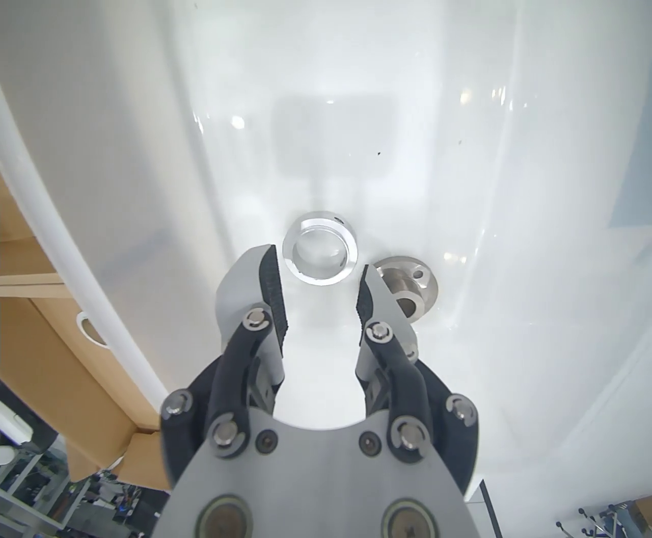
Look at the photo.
Prompt: What is the direct line distance between the point at (482, 500) and the point at (224, 86) in centimetres? Roughly is fine.
Response: 97 cm

Prompt: Work out how far the point at (187, 18) is from the camera's viewpoint. I need it in centimetres. Roughly is fine.
Response: 11 cm

Prompt: How distant is the point at (187, 18) from the point at (320, 69) in centimetres? Roughly is fine.
Response: 7 cm

Prompt: What's the z-distance of the point at (450, 399) from the camera in centimetres? Roughly is fine.
Response: 7 cm

Prompt: Note to self: check how much farther the point at (482, 500) is from the camera than the point at (320, 69). I need it in centimetres. Roughly is fine.
Response: 47 cm

